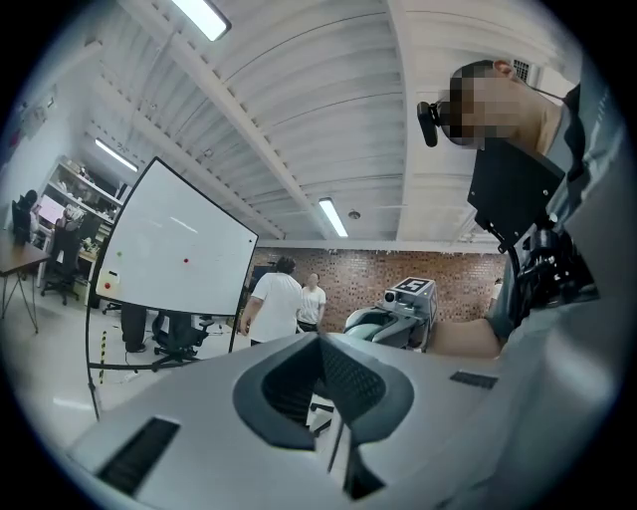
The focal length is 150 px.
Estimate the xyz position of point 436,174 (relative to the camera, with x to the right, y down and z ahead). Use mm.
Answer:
(1918, -1255, 1951)

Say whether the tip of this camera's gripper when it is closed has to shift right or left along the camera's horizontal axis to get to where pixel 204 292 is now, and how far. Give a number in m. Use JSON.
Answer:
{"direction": "left", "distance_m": 1.050}

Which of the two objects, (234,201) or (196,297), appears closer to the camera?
(196,297)

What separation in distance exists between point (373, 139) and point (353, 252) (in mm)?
2843

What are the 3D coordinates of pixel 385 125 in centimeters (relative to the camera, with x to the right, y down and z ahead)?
(83.3, -160.1, 148.4)

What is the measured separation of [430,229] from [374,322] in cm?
407.6

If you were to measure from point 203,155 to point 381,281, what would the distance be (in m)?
4.853

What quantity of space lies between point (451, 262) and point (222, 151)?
560.0cm

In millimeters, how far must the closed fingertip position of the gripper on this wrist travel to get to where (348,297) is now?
3804

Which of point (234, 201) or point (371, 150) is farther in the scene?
point (234, 201)

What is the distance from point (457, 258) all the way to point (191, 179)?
7.099 m

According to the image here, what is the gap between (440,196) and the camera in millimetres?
2335

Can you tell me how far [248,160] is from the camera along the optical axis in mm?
2387

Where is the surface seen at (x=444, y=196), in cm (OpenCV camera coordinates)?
(238.9, -104.1, 230.7)

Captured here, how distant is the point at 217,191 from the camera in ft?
10.169

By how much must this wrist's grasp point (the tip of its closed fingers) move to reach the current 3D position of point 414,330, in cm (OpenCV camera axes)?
(14.7, 7.7, 9.6)

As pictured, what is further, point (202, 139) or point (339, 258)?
point (339, 258)

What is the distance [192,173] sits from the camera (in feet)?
8.951

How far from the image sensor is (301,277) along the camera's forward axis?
14.260 feet

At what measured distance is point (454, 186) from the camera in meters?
2.027

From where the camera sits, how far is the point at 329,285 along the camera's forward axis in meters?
3.963

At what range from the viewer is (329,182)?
267.7 cm

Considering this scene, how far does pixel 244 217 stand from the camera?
454.3 centimetres

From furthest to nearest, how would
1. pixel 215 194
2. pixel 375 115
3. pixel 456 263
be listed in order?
pixel 215 194 > pixel 456 263 > pixel 375 115

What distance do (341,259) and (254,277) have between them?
97.19 inches

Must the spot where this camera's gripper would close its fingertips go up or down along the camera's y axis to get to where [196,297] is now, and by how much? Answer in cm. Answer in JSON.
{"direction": "down", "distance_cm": 35.1}

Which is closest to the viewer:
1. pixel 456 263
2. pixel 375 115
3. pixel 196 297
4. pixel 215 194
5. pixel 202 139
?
pixel 196 297
